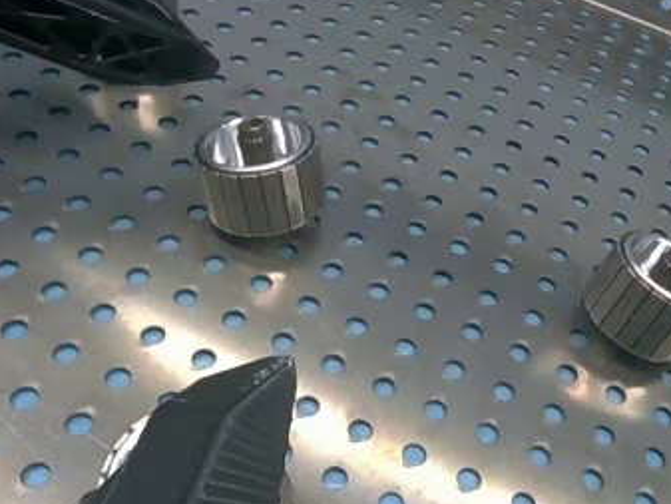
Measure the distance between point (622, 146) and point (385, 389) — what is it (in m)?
0.163

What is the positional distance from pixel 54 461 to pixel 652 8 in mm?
340

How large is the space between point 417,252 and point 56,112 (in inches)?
5.22

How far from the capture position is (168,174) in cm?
27.0

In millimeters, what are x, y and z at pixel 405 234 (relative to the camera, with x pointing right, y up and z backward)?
(24, 6, -268)

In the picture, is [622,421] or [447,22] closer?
[622,421]

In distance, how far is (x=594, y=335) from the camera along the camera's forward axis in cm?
24.9

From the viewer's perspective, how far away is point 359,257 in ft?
0.846

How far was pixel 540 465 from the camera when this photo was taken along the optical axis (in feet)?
0.700

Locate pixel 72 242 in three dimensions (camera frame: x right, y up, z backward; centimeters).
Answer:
(-7.7, 0.3, -24.5)

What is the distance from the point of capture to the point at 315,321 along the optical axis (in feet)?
0.779

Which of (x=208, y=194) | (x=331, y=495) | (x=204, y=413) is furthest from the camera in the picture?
(x=208, y=194)

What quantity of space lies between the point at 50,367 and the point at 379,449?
0.291 feet

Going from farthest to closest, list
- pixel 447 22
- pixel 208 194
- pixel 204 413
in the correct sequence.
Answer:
pixel 447 22
pixel 208 194
pixel 204 413

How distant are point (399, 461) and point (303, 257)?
0.248 feet

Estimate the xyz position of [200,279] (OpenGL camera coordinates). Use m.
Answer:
(-0.040, -0.009, -0.242)

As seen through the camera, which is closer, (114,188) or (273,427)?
(273,427)

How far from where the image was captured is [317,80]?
0.318 meters

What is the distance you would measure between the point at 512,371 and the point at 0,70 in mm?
205

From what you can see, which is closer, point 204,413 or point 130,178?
point 204,413

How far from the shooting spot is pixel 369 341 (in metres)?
0.235

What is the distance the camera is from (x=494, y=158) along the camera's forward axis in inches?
11.91

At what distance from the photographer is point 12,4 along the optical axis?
9.06 inches
